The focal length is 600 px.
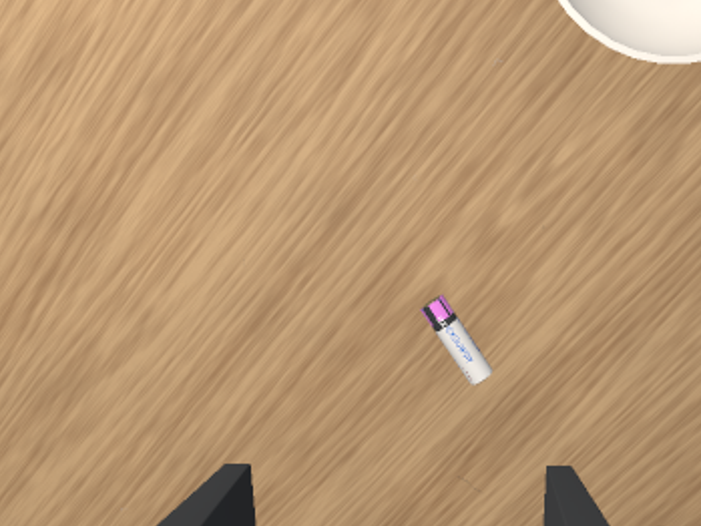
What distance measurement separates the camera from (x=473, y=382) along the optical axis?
0.309m

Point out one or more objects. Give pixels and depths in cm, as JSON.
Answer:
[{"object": "battery", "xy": [456, 340], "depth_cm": 30.7}]

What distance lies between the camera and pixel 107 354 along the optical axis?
0.364 meters

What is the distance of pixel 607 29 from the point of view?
0.890ft

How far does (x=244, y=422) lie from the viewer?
35.3cm

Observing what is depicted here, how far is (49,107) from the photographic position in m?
0.353

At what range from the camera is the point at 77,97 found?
1.147 feet

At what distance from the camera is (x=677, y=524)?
1.000 ft

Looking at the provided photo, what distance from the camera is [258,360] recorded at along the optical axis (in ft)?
1.136
